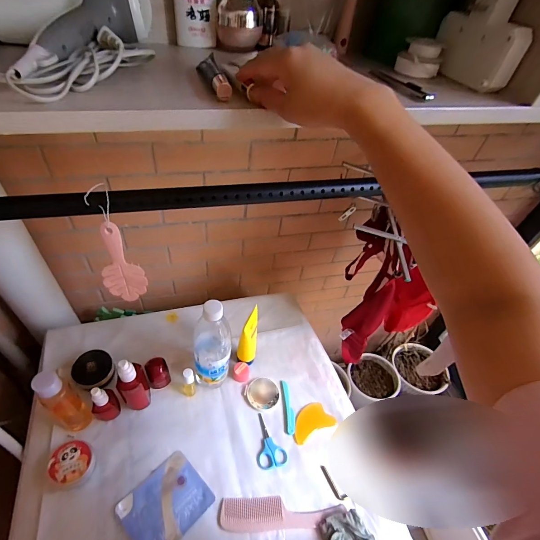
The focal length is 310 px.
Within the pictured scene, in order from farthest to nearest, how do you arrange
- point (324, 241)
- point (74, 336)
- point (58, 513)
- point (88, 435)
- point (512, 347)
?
point (324, 241)
point (74, 336)
point (88, 435)
point (58, 513)
point (512, 347)

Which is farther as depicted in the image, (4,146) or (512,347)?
(4,146)

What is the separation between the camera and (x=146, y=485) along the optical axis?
480mm

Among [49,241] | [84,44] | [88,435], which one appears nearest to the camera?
[84,44]

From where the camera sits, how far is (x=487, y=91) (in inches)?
19.46

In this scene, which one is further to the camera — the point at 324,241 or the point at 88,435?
the point at 324,241

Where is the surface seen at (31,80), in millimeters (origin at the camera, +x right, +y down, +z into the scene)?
(-252, -197, 322)

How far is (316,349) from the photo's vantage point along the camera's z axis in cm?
71.7

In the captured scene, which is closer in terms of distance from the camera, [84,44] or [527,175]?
[84,44]

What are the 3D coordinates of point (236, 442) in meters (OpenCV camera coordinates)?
(-0.063, 0.320, 0.551)

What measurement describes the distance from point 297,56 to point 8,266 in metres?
0.655

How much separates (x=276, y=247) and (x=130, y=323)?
47.3 cm

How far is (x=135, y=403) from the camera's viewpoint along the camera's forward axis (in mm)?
530

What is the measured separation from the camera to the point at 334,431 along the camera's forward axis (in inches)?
22.95

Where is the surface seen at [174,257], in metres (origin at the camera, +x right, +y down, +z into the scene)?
(-0.275, -0.032, 0.875)

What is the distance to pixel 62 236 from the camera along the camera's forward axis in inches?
28.65

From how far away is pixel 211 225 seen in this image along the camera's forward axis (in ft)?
2.730

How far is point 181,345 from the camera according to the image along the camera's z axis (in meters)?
0.677

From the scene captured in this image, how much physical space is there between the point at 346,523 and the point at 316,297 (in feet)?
2.610

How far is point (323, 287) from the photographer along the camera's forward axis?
117.8 centimetres

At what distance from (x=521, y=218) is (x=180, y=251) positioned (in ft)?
3.806

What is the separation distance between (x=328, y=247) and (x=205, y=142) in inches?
20.37

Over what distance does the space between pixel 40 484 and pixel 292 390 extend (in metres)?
0.471
